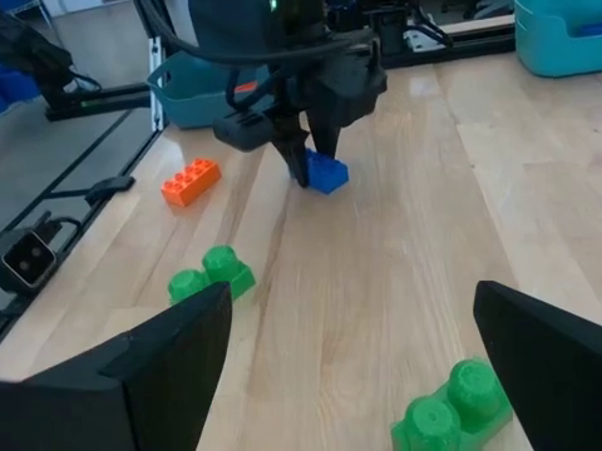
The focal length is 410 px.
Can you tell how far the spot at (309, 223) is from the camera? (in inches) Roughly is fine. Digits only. 15
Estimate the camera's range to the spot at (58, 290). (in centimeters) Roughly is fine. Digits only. 37
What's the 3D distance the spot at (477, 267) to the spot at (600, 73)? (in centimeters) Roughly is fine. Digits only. 37
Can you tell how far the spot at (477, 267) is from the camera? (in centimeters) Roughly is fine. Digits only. 30
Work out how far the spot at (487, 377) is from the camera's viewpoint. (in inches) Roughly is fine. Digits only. 8
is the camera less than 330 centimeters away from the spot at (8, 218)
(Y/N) Y
